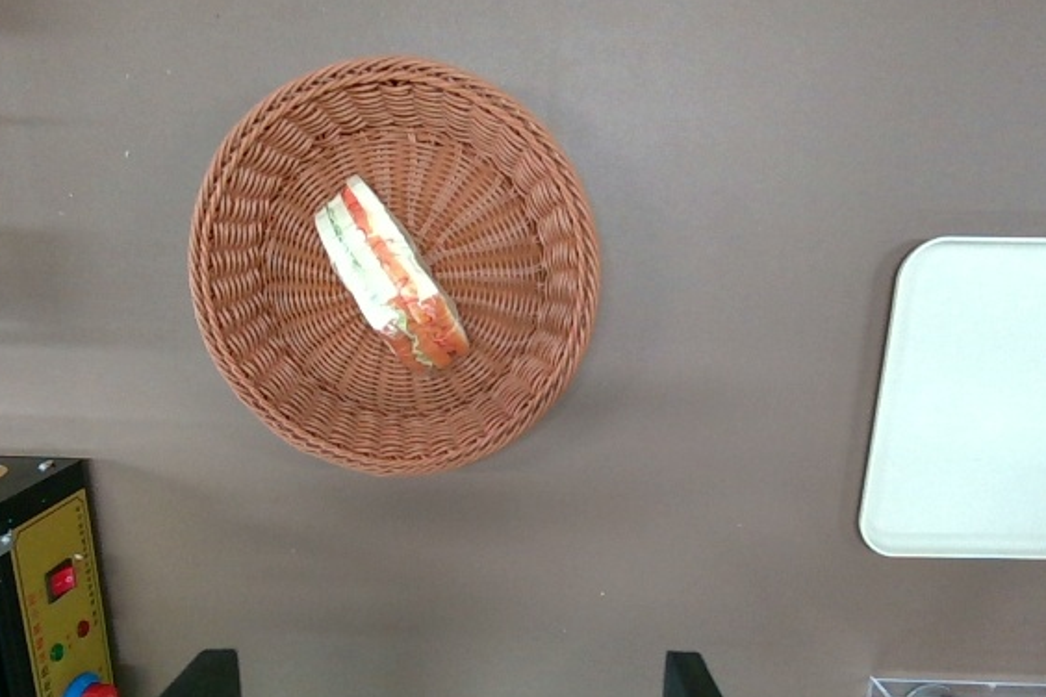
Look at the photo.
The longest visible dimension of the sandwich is 14.7 cm.
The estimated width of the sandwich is 5.1 cm.
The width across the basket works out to 29.5 cm.
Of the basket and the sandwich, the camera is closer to the sandwich.
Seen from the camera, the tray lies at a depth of 58.1 cm.
